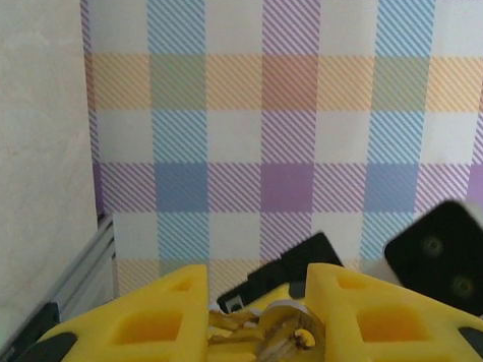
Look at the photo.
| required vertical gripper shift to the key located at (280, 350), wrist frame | Down: 1 in. |
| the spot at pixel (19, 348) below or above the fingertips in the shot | Below. |
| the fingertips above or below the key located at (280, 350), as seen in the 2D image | Above. |
